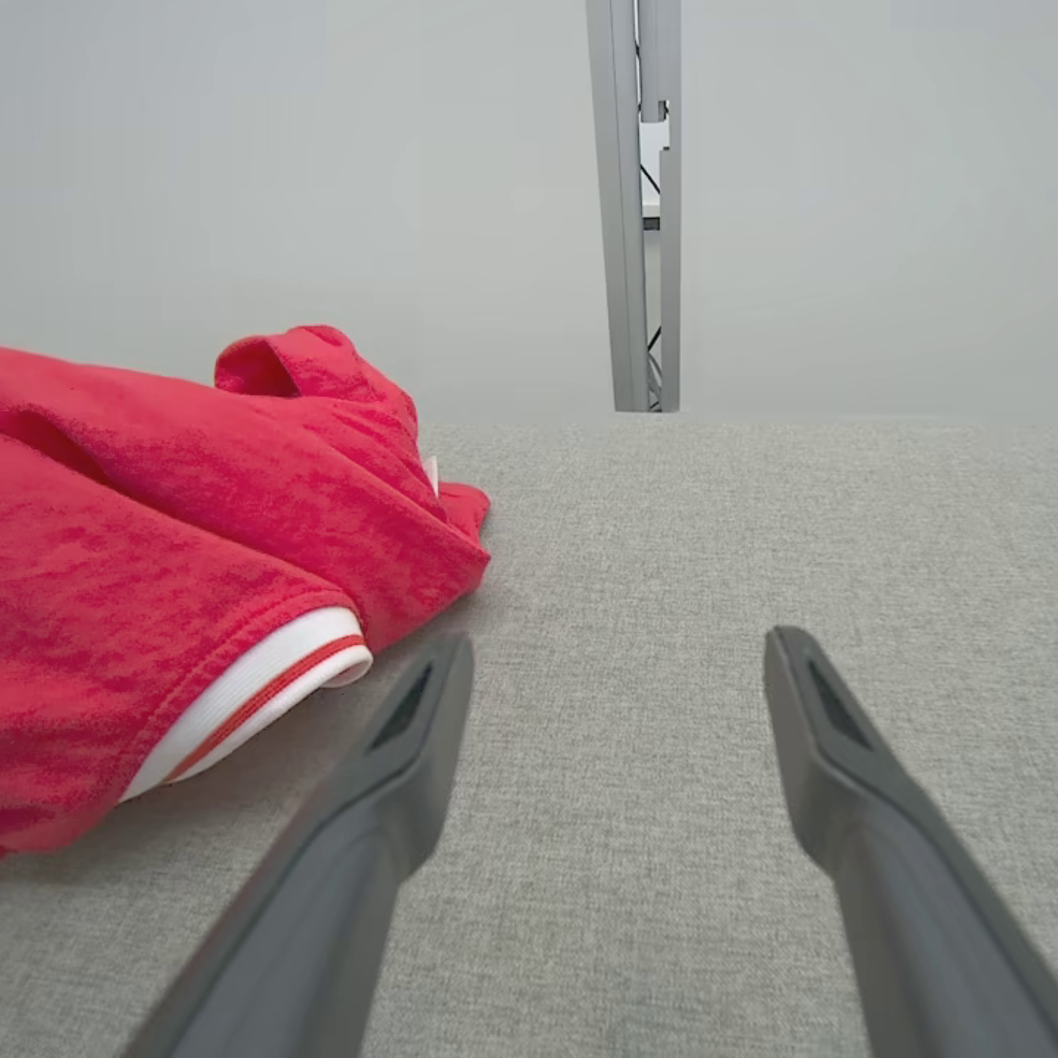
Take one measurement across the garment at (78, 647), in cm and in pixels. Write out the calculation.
Actual size ≈ 11.3 cm
Edge pixels: (72, 363), (82, 830)
Size in the image = √((82 - 72)² + (830 - 363)²) = 467 px
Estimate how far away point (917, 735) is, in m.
0.203
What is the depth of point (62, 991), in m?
0.159
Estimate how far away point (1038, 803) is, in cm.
18.5
